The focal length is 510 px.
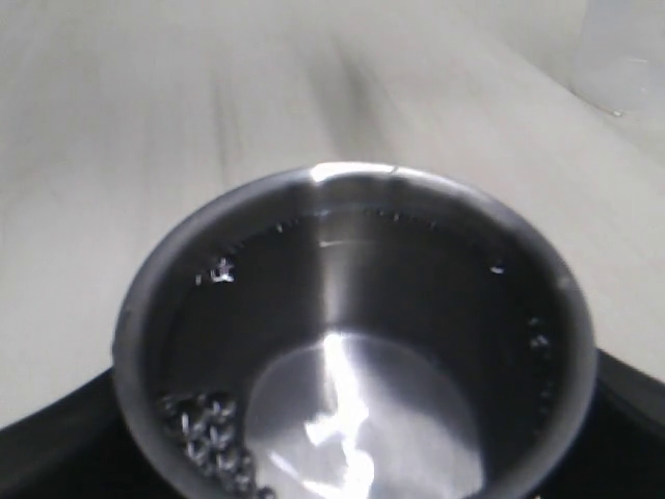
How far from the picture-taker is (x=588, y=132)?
26.5 cm

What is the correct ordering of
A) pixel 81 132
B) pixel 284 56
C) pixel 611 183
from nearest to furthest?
pixel 611 183
pixel 81 132
pixel 284 56

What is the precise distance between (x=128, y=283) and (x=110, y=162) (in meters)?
0.090

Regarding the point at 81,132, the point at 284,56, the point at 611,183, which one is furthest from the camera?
the point at 284,56

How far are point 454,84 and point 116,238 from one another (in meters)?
0.210

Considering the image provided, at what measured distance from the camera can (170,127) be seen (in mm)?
288

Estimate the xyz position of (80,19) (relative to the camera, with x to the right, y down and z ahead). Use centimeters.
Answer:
(-20.5, -17.1, 42.2)

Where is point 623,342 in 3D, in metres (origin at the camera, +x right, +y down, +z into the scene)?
(0.096, 0.037, 0.170)

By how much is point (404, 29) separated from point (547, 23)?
0.102 meters

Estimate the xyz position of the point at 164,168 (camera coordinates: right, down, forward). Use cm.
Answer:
(-8.4, -3.0, 25.9)

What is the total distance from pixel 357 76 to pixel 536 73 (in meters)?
0.109

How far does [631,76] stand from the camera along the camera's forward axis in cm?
26.8

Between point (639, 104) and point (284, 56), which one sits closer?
point (639, 104)

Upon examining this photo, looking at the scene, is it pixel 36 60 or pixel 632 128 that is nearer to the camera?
pixel 632 128

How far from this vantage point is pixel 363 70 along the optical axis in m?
0.332

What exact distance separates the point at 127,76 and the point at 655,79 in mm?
309

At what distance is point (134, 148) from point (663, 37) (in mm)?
266

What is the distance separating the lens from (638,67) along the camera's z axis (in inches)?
10.27

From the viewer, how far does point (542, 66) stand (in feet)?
1.061

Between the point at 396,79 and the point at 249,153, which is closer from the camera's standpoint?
the point at 249,153

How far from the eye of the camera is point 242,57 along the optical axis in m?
0.355

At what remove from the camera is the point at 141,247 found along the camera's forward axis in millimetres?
217

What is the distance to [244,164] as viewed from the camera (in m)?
0.259
